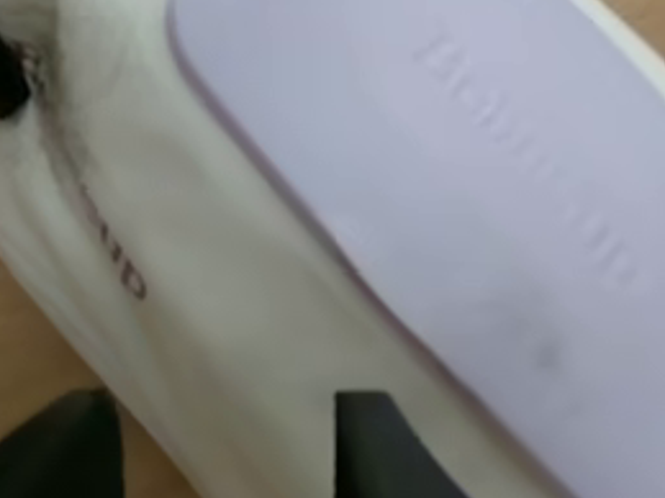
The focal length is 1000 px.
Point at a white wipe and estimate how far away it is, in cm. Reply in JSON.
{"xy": [121, 206], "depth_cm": 16.0}
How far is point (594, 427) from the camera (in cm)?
14.8
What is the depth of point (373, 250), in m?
0.148
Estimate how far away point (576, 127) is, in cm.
16.7
